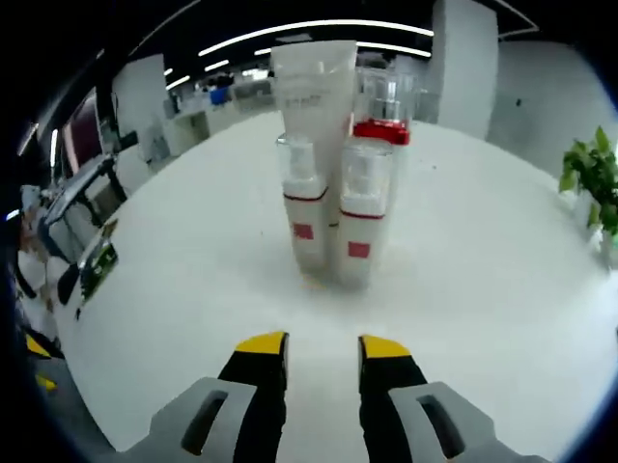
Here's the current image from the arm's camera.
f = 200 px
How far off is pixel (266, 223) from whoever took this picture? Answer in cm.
24.2

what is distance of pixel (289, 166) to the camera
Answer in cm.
12.2

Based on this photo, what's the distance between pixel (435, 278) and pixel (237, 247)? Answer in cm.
21.3

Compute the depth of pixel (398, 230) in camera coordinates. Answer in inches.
8.9

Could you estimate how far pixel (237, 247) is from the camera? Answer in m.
0.215

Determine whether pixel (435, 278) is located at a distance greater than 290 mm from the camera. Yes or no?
No

